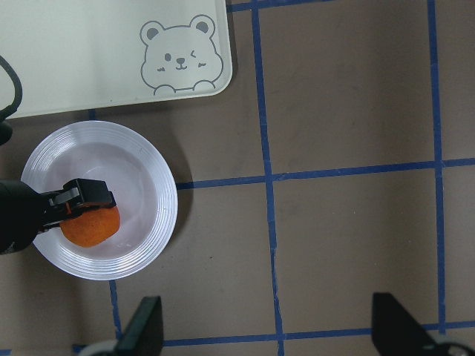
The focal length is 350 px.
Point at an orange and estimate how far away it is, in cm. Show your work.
Location: (86, 230)
Edge pixels: (86, 212), (99, 242)
Span in the image = √((99 - 86)² + (242 - 212)²) = 33 px
Actual span ≈ 4.1 cm
Distance = focal length × actual span / span in the image = 350 × 4.1 / 33 = 43.5 cm
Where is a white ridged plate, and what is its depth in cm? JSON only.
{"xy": [93, 150], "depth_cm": 47.9}
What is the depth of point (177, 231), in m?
0.508
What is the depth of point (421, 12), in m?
0.463
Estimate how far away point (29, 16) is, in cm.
48.4
